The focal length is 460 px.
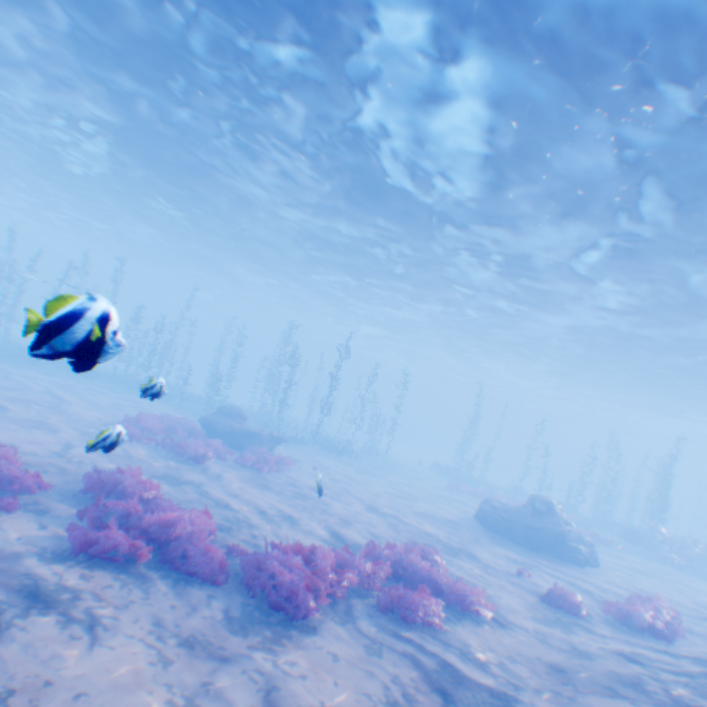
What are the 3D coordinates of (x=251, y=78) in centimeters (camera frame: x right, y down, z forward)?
(-331, -896, 1562)

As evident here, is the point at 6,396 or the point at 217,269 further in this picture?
the point at 217,269

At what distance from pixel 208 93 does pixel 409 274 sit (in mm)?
16526

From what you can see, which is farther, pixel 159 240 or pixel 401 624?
pixel 159 240

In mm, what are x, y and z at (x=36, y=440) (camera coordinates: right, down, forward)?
(-8686, 2430, 12738)

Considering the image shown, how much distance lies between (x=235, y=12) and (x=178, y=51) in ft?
11.5

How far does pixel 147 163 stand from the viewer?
84.8ft

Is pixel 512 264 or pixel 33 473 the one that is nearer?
pixel 33 473

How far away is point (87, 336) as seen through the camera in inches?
132

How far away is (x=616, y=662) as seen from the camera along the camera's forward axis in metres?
8.27

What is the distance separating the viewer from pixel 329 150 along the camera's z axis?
1846 centimetres

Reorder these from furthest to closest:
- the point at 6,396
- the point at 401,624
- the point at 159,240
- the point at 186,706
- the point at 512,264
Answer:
1. the point at 159,240
2. the point at 512,264
3. the point at 6,396
4. the point at 401,624
5. the point at 186,706

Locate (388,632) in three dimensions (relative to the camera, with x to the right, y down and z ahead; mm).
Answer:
(611, 4771, 7646)

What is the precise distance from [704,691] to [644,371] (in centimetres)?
3359

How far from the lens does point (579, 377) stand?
45.2m

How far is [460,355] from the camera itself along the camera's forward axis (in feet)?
177

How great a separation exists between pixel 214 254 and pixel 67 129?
711 inches

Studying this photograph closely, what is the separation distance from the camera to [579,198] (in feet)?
53.3

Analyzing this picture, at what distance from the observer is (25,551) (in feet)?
22.3

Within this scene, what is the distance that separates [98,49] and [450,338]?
3588 cm

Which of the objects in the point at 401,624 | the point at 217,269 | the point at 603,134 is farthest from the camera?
the point at 217,269

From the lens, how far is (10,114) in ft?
82.6

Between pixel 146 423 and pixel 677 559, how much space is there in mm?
29678
